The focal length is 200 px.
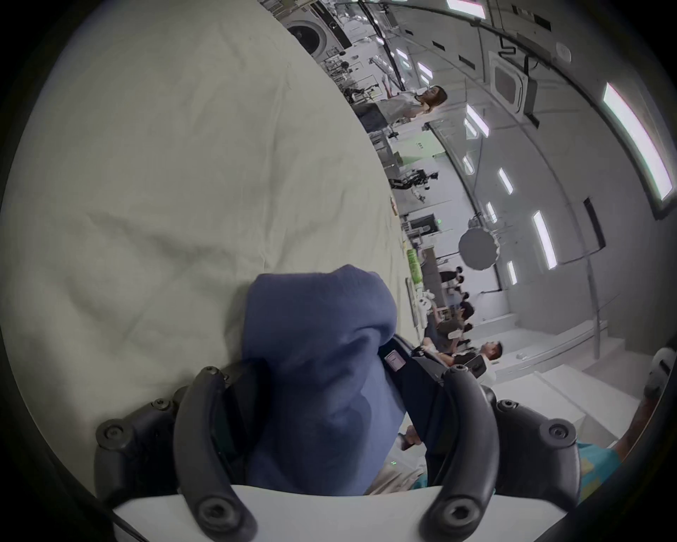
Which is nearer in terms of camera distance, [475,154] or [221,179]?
[221,179]

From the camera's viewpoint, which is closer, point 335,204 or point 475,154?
point 335,204

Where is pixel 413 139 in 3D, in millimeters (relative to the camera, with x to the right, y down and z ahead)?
(2163, -3841, 4766)

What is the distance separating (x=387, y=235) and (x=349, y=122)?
1.370 ft

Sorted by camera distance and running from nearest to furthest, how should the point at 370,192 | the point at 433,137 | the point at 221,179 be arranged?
the point at 221,179, the point at 370,192, the point at 433,137

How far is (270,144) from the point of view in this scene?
0.142m

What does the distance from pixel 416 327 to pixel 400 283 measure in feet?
0.656

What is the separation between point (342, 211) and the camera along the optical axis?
0.256 meters

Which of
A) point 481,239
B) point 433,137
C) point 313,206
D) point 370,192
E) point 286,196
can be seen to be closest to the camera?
point 286,196

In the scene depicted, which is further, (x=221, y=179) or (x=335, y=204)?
(x=335, y=204)

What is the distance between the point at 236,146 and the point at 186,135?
39 mm

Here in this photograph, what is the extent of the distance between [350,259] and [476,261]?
409.3 centimetres

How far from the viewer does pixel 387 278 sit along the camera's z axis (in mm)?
400

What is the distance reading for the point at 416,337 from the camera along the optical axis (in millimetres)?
583

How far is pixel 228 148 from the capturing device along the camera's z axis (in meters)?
0.102

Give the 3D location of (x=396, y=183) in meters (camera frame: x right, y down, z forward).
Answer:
(1.328, -2.022, 4.185)

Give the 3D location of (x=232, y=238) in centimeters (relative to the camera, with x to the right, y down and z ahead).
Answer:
(-5.9, -1.8, 9.9)

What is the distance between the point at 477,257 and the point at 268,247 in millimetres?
4232

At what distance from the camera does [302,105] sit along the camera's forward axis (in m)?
0.214

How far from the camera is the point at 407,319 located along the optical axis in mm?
513

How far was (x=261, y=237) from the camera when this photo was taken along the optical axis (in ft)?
0.392

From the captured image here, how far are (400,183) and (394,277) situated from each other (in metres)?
4.426

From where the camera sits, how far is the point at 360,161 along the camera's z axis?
462 mm
